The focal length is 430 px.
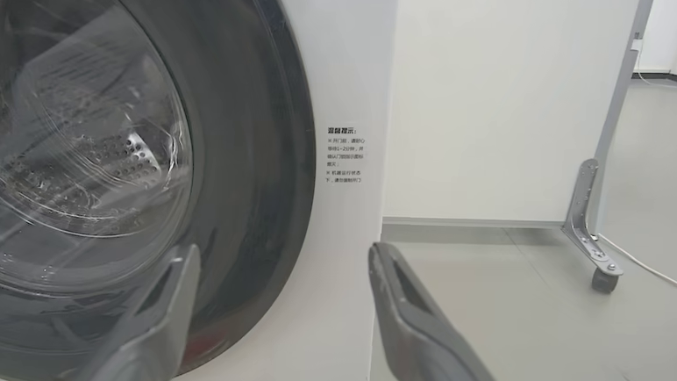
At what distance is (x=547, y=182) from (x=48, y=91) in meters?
0.987

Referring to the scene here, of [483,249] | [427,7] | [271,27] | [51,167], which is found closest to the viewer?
[271,27]

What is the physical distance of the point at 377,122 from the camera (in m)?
0.356

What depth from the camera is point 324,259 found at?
0.399 meters

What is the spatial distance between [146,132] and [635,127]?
2.321 m

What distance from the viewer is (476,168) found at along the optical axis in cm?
102.1

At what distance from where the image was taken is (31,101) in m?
0.385

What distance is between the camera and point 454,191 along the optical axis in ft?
3.428

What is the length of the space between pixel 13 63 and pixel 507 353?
2.711 feet

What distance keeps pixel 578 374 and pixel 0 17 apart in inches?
35.88

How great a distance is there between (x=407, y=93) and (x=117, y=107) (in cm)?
68.0

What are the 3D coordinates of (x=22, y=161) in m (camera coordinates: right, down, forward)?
(-0.312, -0.030, 0.404)

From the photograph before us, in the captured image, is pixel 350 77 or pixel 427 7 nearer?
pixel 350 77

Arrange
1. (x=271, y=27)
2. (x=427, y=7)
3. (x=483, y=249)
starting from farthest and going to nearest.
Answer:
(x=483, y=249) → (x=427, y=7) → (x=271, y=27)

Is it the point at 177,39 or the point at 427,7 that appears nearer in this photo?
the point at 177,39

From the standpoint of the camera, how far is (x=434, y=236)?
1176mm

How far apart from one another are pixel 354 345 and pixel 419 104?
2.113 feet

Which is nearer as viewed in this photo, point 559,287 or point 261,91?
point 261,91

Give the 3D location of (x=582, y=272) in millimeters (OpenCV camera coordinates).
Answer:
(561, 191, 1028)

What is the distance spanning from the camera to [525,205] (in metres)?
1.056

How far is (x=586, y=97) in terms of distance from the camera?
96.2 centimetres

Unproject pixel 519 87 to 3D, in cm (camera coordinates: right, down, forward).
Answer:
(36.7, -20.7, 95.1)

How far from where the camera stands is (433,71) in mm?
939
